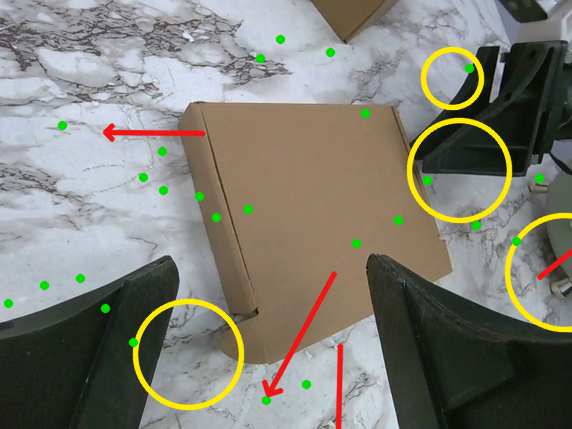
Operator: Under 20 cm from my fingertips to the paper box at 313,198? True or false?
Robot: true
